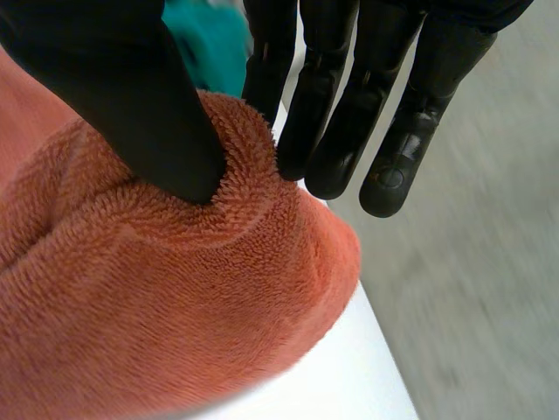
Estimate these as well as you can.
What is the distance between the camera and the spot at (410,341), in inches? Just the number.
23.0
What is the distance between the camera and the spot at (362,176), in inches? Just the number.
28.4
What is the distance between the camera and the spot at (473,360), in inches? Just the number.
20.6
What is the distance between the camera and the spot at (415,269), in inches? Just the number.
24.1
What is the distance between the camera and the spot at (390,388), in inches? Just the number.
20.2
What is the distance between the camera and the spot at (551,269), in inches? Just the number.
19.7
